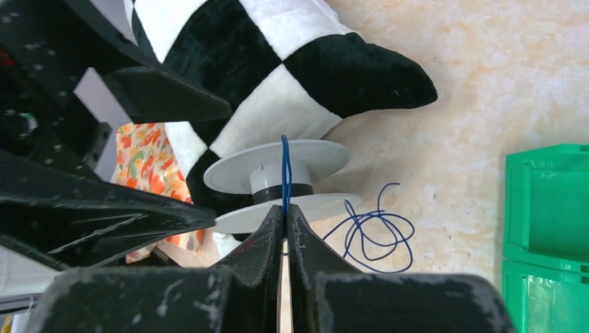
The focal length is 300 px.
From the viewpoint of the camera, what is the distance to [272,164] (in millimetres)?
376

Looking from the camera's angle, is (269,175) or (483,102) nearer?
(269,175)

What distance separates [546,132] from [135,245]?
0.452 metres

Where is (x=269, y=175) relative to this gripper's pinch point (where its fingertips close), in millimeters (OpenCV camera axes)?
(-28, -12, 226)

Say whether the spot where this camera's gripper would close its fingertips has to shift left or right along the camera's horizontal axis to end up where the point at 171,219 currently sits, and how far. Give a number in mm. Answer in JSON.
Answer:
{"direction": "left", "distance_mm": 60}

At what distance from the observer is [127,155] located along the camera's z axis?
27.31 inches

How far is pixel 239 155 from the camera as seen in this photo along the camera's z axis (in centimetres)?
33.0

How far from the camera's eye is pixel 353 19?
0.524m

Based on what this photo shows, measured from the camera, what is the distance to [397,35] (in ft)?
1.572

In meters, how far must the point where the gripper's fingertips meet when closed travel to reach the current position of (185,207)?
0.053

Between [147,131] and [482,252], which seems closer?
[482,252]

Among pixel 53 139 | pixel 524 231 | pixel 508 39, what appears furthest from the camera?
pixel 508 39

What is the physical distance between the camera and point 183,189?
0.570 m

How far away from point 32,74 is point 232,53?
10.12 inches

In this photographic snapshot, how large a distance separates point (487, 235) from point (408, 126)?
7.05 inches

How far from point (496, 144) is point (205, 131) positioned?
1.268ft

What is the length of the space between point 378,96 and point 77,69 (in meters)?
0.309

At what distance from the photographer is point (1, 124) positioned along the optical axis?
144mm

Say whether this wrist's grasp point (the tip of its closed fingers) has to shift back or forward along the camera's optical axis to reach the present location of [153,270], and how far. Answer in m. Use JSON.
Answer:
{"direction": "back", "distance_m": 0.116}

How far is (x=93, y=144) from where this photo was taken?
199 millimetres

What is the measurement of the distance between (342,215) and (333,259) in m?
0.392

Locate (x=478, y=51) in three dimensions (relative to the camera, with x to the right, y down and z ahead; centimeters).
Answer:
(25.9, -16.4, 41.7)

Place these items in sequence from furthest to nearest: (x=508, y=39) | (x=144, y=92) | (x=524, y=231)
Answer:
(x=508, y=39) > (x=524, y=231) > (x=144, y=92)

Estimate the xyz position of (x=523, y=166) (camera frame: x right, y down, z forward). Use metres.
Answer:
(0.255, -0.002, 0.331)

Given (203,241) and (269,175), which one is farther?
(203,241)

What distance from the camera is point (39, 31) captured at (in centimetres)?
15.8

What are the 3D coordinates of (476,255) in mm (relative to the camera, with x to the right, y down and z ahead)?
(228, 109, 374)
